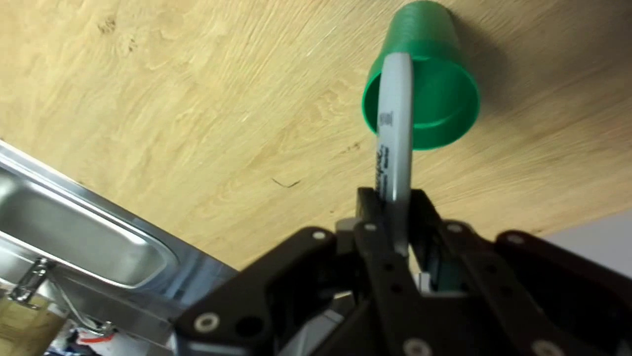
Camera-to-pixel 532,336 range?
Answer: around 0.072 metres
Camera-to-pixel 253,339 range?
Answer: around 0.086 metres
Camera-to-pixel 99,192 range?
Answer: around 0.598 metres
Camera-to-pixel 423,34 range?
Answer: around 0.227 metres
